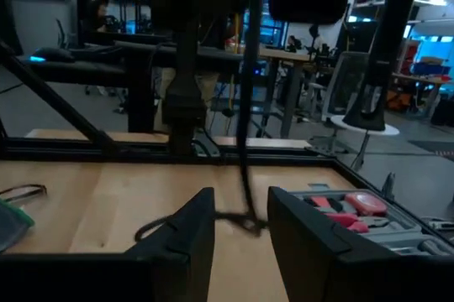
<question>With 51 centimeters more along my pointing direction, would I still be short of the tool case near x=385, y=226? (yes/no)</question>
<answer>no</answer>
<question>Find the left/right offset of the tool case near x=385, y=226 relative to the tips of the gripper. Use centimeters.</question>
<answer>right: 24.8 centimeters</answer>
